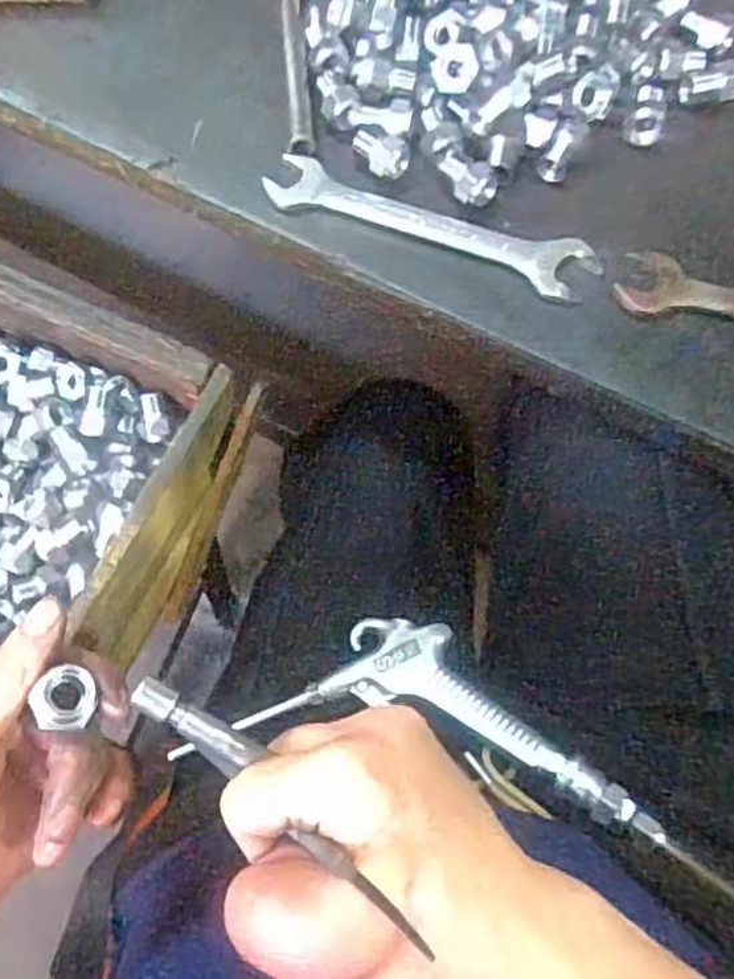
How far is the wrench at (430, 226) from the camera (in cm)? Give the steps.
Edge pixels: (263, 177), (560, 269)
True size across the view ≈ 16.5 cm
Size in pixels = √((560 − 263)² + (269 − 177)²) = 311 px
Focal length ≈ 800 px
Depth = focal length × true size / size in pixels = 800 × 16.5 / 311 = 42.4 cm
